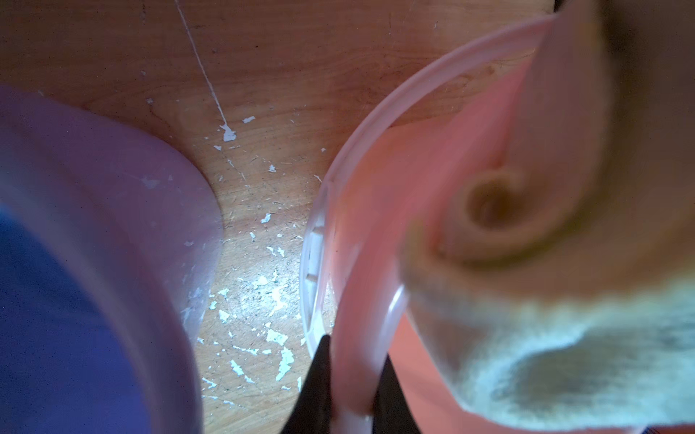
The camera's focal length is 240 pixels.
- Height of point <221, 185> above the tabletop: 0 millimeters
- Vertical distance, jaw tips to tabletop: 160 millimeters
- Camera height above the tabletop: 238 millimeters
